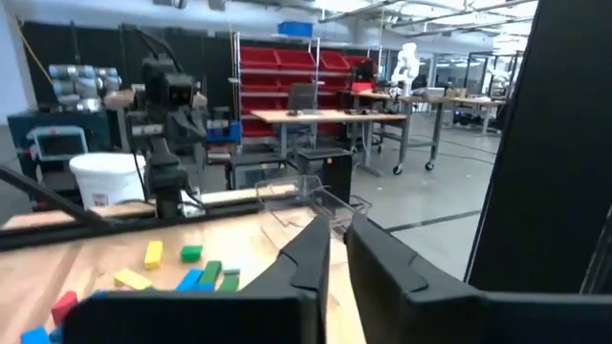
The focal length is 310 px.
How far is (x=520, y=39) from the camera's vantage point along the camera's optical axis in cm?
540.8

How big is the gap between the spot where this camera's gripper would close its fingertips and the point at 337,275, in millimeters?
506

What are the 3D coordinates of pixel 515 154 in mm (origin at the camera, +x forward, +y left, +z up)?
(1359, -921, 90)

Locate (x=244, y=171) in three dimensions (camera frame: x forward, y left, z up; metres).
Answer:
(2.594, 0.532, 0.026)

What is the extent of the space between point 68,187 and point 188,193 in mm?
1966

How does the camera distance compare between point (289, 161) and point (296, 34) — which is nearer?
point (289, 161)

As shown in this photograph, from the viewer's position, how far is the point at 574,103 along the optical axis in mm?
1106

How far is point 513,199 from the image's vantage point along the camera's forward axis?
4.580ft

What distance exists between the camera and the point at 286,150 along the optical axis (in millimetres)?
3901

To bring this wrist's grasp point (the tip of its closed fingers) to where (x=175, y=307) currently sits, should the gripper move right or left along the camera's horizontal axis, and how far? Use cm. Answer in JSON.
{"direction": "left", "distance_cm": 2.5}

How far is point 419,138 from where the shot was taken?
217.71 inches

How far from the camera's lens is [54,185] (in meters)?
2.188

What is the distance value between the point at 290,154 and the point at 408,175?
1665 mm

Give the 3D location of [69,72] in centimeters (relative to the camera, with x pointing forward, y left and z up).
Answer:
(227.3, 177.3, 76.2)

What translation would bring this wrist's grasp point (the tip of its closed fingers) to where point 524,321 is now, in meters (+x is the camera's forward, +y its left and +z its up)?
(-0.074, -0.015, 0.001)

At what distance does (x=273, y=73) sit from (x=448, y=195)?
310.6 centimetres

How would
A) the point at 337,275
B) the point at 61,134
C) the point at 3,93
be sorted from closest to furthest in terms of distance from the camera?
the point at 337,275 < the point at 61,134 < the point at 3,93

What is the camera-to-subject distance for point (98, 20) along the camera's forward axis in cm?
421.0

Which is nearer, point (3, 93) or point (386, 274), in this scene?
point (386, 274)

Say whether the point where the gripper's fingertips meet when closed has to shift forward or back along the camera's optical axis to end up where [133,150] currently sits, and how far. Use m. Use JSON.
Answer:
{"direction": "forward", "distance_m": 0.402}

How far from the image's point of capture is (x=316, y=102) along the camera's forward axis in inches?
194.39

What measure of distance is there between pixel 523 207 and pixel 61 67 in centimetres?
306.8

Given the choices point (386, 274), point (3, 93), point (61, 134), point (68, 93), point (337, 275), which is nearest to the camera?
point (386, 274)

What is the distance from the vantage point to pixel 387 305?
0.067 metres

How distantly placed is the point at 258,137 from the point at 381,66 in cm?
249.4

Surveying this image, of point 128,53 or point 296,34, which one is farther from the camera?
point 296,34

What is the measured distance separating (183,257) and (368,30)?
579.9cm
